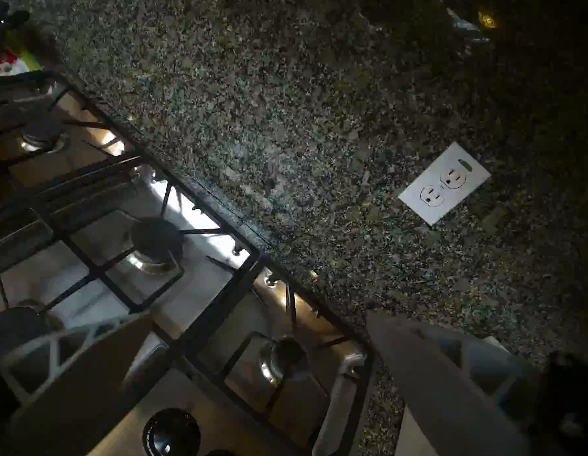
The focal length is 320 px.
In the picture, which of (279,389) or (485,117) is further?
(279,389)

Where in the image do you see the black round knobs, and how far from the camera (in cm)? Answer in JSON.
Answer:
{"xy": [169, 438], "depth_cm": 32.4}

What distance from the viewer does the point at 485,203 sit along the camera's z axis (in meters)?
0.450

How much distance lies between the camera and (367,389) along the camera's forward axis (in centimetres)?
50.7

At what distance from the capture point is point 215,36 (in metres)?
0.490

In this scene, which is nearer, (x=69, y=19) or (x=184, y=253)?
(x=184, y=253)

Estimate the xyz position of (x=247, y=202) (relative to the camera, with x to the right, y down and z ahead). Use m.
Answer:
(-0.089, -0.051, 0.617)

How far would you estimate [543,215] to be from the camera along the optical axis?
42.3 cm

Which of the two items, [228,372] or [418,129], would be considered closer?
[228,372]

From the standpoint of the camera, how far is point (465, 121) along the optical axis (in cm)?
41.4

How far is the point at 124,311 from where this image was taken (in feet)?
1.257

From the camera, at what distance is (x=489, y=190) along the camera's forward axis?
1.443 ft

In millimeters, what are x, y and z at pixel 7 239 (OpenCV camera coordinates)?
(-371, 14, 348)

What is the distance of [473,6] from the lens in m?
0.347

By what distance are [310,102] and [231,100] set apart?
142mm

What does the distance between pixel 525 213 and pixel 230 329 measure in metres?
0.449

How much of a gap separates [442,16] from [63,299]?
0.581 metres

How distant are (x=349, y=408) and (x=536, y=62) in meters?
0.534
